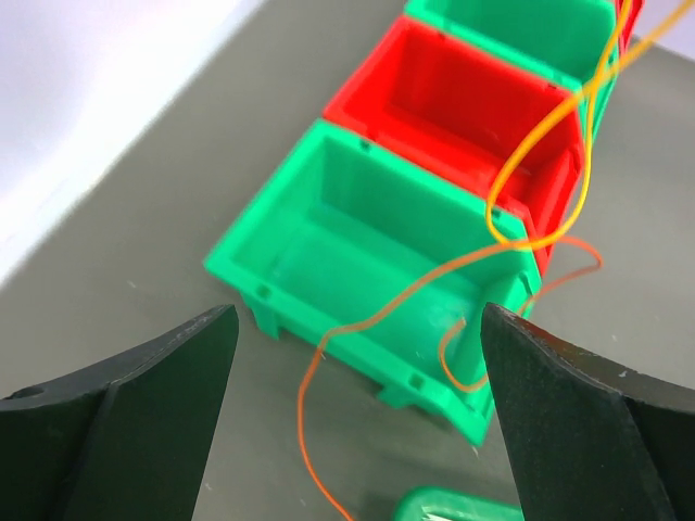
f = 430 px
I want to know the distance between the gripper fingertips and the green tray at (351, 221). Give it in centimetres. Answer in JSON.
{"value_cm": 18.3}
